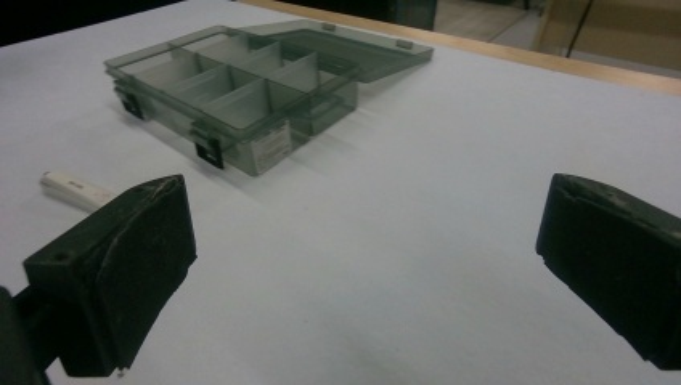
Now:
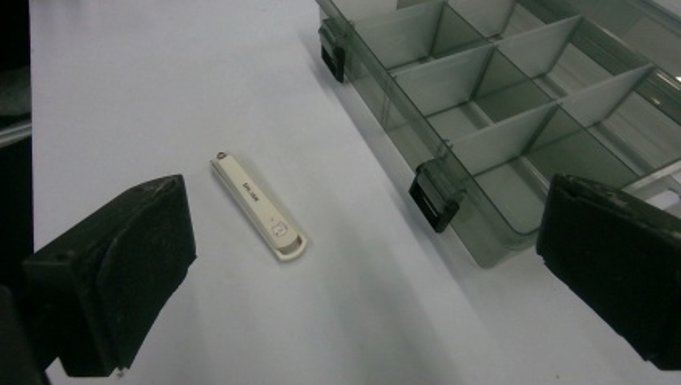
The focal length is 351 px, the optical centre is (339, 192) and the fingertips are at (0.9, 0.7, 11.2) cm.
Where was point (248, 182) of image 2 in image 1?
[72, 180]
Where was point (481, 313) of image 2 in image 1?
[256, 197]
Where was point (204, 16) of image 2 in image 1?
[21, 114]
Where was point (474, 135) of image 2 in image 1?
[216, 101]
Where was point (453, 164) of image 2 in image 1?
[208, 120]
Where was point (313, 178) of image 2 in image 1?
[130, 173]
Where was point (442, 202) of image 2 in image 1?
[207, 142]
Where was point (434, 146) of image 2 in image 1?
[194, 115]
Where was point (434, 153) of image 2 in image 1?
[195, 118]
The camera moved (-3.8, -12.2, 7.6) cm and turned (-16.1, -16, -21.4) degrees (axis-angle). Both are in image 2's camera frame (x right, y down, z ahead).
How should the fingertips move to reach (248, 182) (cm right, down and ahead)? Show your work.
Match in image 1: (72, 180)
Lens distortion: small
Corrected for the turn = (72, 180) rotated by (16.1, 16, 21.4) degrees = (224, 14)
Shift in y = 14 - 182 = -168 px
Pixels from centre = 14 - 192 = -178 px
Depth = (focal length * move down - pixels from centre * move ahead) / shift = (351 * (-12.2) - (-178) * 7.6) / (-168) = (-4282.2 - (-1352.8)) / (-168) = -2929.4 / (-168) = 17.4 cm
Right of the camera = (x - centre x) * depth / focal length = (248 - 339) * 17.4 / 351 = -4.5 cm
Down from the camera = (y - centre y) * depth / focal length = (182 - 192) * 17.4 / 351 = -0.5 cm
Offset = (right, down, depth) - fingertips = (-4.5, -0.5, 17.4) - (0.9, 0.7, 11.2) = (-5.4, -1.2, 6.2) cm
Between the fingers? no
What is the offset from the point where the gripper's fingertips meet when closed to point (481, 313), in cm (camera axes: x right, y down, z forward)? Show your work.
Match in image 1: (256, 197)
Lens distortion: small
Corrected for the turn = (256, 197) rotated by (16.1, 16, 21.4) degrees = (375, 86)
Shift in y = 86 - 313 = -227 px
Pixels from centre = 86 - 192 = -106 px
Depth = (focal length * move down - pixels from centre * move ahead) / shift = (351 * (-12.2) - (-106) * 7.6) / (-227) = (-4282.2 - (-805.6)) / (-227) = -3476.6 / (-227) = 15.3 cm
Right of the camera = (x - centre x) * depth / focal length = (481 - 339) * 15.3 / 351 = 6.2 cm
Down from the camera = (y - centre y) * depth / focal length = (313 - 192) * 15.3 / 351 = 5.3 cm
Offset = (right, down, depth) - fingertips = (6.2, 5.3, 15.3) - (0.9, 0.7, 11.2) = (5.3, 4.6, 4.1) cm
Between the fingers? no
